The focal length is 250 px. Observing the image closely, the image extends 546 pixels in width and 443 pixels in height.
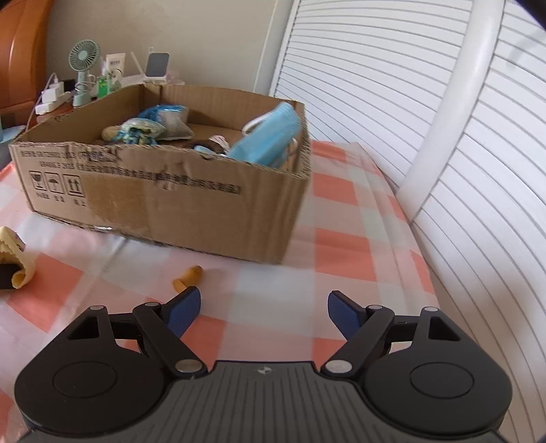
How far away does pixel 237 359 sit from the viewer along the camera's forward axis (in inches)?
5.34

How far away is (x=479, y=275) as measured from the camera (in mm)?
222

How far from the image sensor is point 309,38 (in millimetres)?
596

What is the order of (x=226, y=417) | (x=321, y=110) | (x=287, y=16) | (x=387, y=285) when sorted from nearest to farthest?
(x=226, y=417)
(x=387, y=285)
(x=321, y=110)
(x=287, y=16)

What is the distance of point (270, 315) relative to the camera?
162 mm

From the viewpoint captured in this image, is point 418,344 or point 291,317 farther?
point 291,317

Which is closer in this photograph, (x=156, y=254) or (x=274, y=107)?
(x=156, y=254)

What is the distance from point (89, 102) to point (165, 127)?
591mm

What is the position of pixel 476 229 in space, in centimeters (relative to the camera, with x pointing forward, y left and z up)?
(22.7, -25.1, 0.4)

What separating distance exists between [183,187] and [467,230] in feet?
1.023

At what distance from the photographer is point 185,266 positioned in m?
0.176

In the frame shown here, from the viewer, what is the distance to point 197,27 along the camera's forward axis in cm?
65.4

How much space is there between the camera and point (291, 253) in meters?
0.207

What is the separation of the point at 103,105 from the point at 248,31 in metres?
0.760

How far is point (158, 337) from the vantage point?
6.7 cm

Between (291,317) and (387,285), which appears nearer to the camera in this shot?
(291,317)

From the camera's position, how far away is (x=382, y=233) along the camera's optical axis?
251mm

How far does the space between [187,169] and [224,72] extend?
894mm

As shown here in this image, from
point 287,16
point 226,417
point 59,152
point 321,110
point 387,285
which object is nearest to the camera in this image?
point 226,417

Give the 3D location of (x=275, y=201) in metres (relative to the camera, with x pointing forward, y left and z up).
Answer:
(0.145, -0.005, 0.018)

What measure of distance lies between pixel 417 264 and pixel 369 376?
21.6cm

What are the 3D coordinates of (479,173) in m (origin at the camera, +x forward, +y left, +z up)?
(0.218, -0.253, 0.071)

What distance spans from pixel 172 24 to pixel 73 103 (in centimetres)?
43.3
